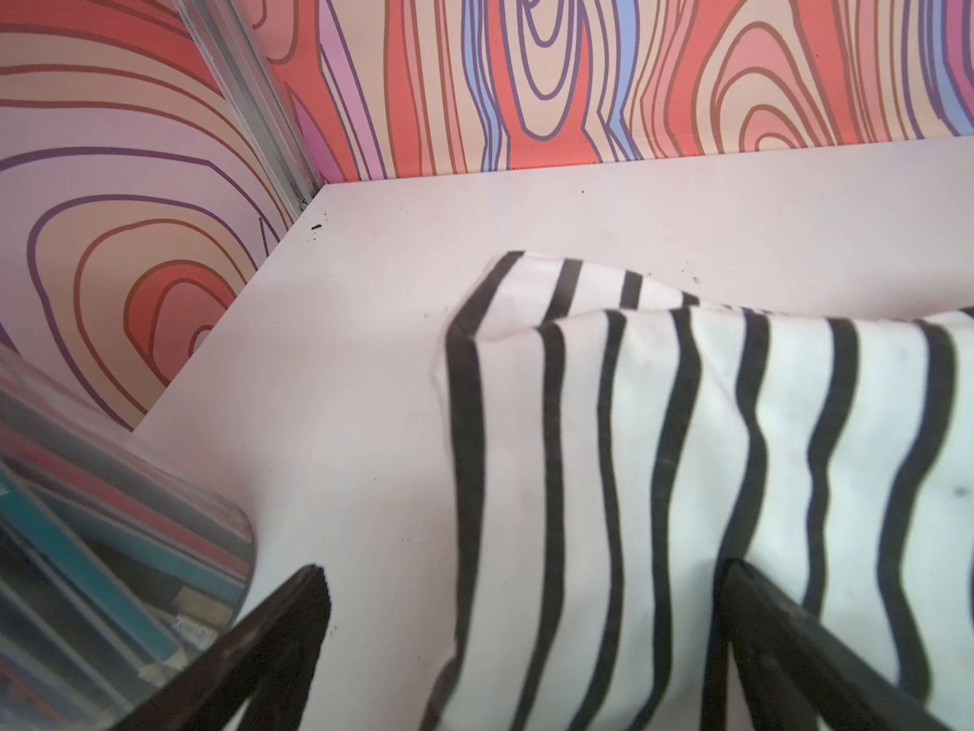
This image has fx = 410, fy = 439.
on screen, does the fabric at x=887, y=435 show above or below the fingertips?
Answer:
Above
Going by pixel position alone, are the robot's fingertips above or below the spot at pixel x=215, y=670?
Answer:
Above
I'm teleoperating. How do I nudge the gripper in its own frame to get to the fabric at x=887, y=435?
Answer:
82 millimetres right / 32 millimetres up / 12 millimetres forward
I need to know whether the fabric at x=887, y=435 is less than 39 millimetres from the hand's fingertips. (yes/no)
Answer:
No
